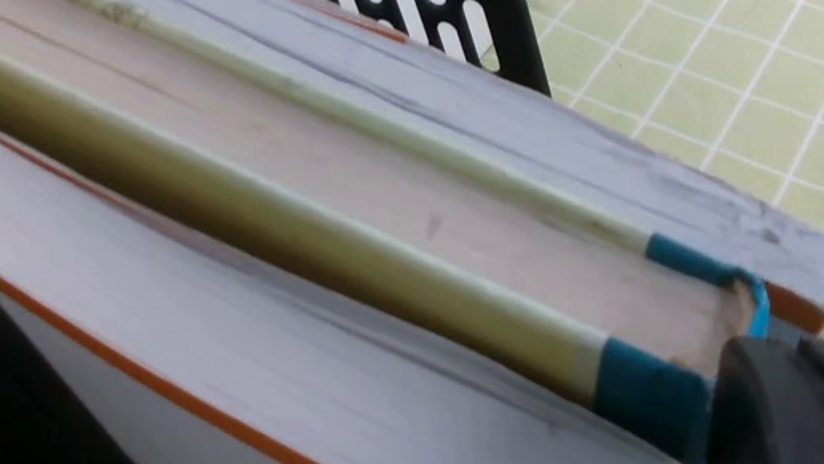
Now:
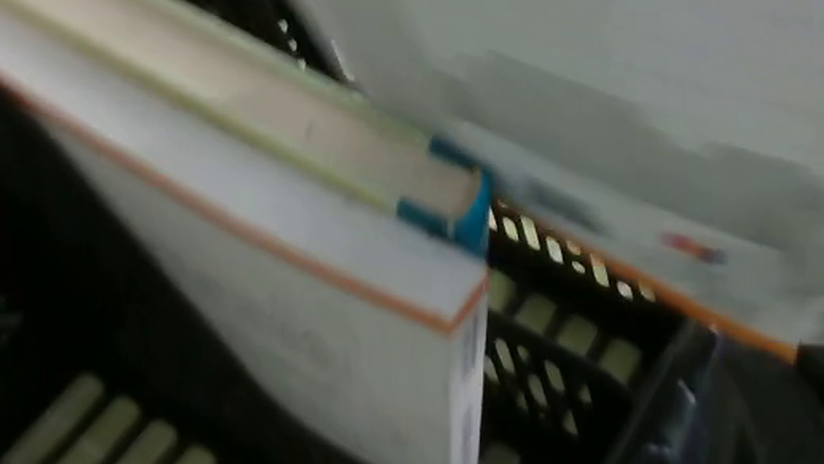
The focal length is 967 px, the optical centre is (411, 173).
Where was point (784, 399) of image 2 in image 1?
on the gripper
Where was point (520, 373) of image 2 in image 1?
out of view
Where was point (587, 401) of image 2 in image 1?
out of view
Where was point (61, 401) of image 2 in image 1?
out of view
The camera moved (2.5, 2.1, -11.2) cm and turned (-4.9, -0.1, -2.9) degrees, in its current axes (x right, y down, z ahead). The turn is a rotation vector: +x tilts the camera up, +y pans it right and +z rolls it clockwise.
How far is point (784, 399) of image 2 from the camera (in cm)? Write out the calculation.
Same point in image 1: it moves with the camera, so can't triangulate
Depth ~ 9.8 cm
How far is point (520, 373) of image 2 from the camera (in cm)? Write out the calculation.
Same point in image 1: out of view, so can't triangulate
Depth ~ 44.1 cm
